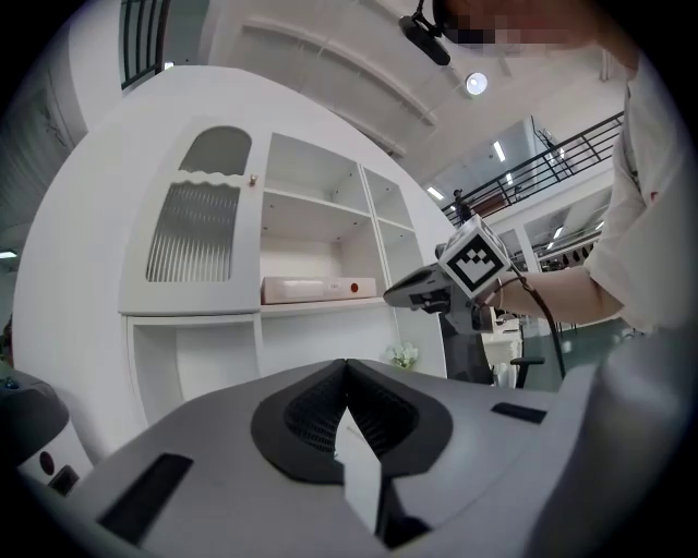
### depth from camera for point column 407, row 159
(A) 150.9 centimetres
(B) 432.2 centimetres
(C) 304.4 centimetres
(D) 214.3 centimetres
(B) 432.2 centimetres

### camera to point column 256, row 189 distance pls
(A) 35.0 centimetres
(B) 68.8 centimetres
(A) 35.0 centimetres

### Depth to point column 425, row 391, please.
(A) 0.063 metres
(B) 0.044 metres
(A) 0.063 metres

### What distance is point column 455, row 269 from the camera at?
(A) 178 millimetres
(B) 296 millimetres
(A) 178 millimetres

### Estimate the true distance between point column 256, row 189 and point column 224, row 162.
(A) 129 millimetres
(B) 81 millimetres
(A) 129 millimetres

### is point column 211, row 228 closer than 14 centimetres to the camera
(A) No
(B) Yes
(A) No

